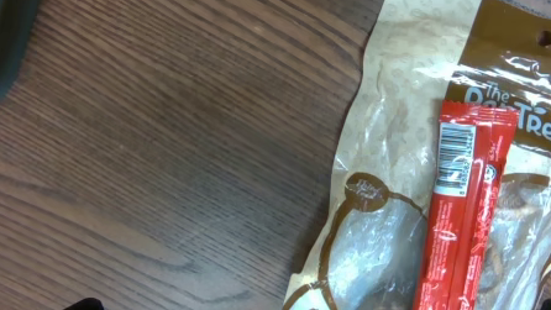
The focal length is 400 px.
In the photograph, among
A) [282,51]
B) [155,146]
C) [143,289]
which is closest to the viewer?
[282,51]

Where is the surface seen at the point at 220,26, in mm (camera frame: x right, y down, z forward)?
(-27, -65, 213)

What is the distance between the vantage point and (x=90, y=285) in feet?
0.855

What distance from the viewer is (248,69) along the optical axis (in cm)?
21.5

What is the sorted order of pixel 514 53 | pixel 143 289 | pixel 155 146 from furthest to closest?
pixel 143 289
pixel 155 146
pixel 514 53

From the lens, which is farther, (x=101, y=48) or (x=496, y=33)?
(x=101, y=48)

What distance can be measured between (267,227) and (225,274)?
41 millimetres

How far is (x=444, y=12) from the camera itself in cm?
18.9

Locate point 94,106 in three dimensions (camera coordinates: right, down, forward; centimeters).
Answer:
(-9.9, -2.6, 23.4)

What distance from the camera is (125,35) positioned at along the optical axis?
0.222 meters

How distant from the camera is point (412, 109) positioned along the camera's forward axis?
0.612 ft

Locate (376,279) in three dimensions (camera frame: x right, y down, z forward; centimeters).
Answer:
(5.5, 6.8, 21.2)

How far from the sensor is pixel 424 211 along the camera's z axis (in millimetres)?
194

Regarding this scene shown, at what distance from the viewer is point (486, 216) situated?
174 millimetres

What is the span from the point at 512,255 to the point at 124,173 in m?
0.216

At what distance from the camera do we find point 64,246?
25.7cm

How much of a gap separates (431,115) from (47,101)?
207 mm

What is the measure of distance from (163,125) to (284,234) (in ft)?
0.298

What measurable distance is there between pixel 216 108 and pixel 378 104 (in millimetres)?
86

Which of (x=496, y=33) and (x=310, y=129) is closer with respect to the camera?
(x=496, y=33)

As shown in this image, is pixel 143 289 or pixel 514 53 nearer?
pixel 514 53

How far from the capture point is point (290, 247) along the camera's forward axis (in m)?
0.233

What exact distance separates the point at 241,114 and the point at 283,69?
0.033 m
